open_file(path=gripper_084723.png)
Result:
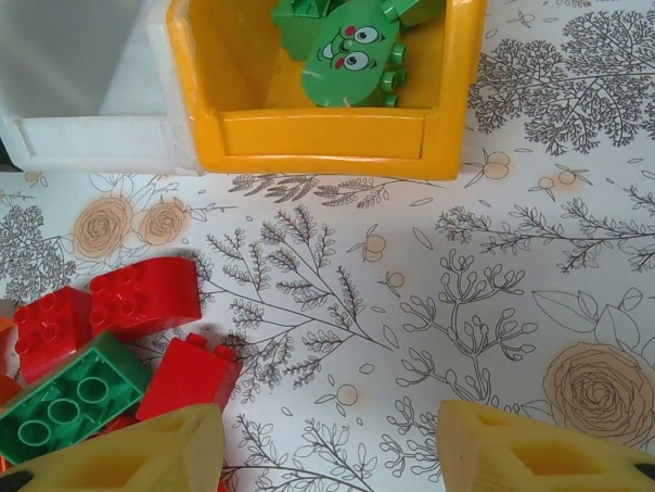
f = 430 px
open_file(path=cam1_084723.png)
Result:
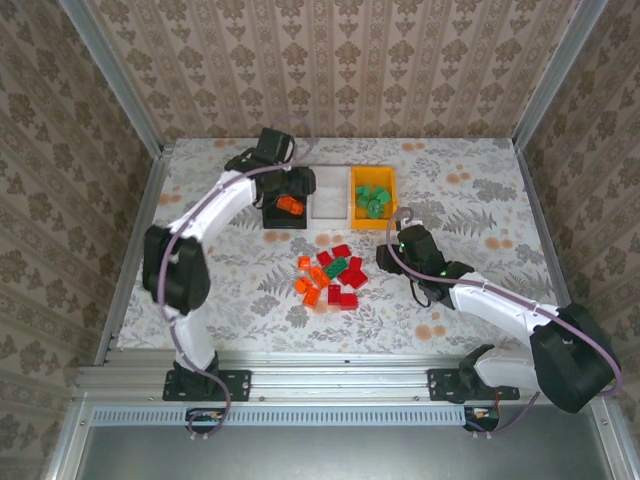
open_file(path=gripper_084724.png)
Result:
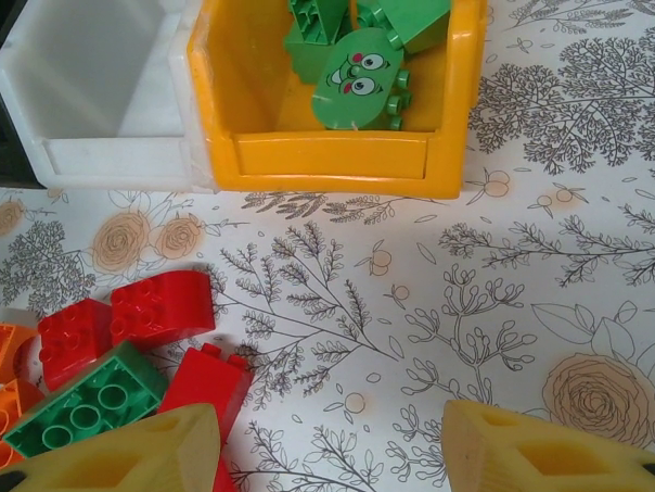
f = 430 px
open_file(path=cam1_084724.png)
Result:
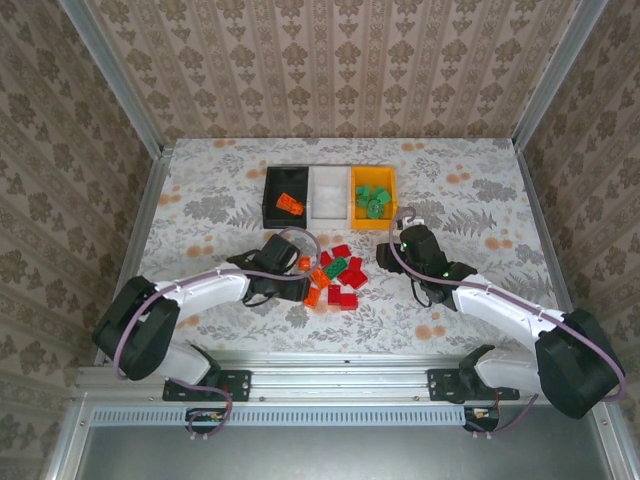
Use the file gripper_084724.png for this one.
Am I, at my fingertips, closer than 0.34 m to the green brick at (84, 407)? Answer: yes
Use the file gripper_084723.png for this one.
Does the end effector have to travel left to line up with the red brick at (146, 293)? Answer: yes
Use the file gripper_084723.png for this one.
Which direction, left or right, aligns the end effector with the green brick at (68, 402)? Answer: left
